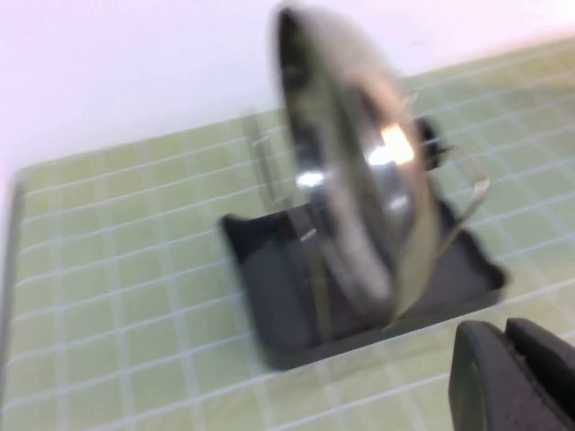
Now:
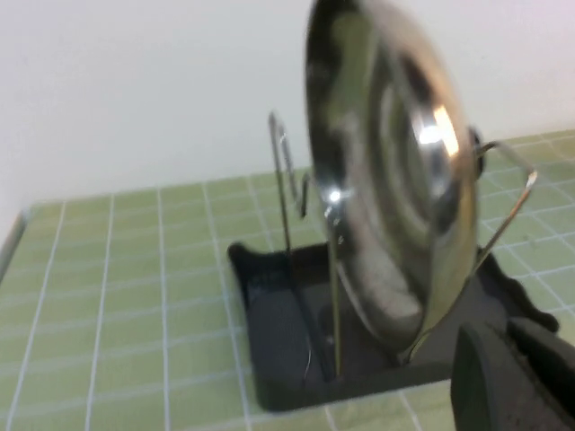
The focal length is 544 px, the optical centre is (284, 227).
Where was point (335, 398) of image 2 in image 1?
[325, 355]
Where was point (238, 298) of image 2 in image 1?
[233, 263]
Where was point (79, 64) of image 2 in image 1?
[48, 36]
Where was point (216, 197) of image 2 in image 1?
[198, 150]
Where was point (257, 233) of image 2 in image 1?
[242, 190]
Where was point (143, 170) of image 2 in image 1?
[123, 127]
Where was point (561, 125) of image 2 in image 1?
[524, 44]
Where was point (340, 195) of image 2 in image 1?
[320, 174]
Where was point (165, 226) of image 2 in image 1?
[155, 187]
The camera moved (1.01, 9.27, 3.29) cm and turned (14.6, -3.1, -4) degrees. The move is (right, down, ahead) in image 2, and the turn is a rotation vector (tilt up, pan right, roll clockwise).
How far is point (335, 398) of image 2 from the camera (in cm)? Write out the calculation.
Same point in image 1: (325, 355)
Lens distortion: small
Without the rotation = (325, 355) rotated by (-14.6, 3.1, 4) degrees = (345, 520)
Parallax in y = 520 - 398 = 122 px
Pixels from centre = 520 - 227 = 293 px
Depth = (focal length * move down - pixels from centre * move ahead) / parallax = (544 * 9.27 - 293 * 3.29) / 122 = (5042.88 - 963.97) / 122 = 4078.91 / 122 = 33.4 cm
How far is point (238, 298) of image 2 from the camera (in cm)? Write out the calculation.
Same point in image 1: (233, 263)
Lens distortion: small
Without the rotation = (233, 263) rotated by (-14.6, 3.1, 4) degrees = (253, 404)
Parallax in y = 404 - 298 = 106 px
Pixels from centre = 404 - 227 = 177 px
Depth = (focal length * move down - pixels from centre * move ahead) / parallax = (544 * 9.27 - 177 * 3.29) / 106 = (5042.88 - 582.33) / 106 = 4460.55 / 106 = 42.1 cm
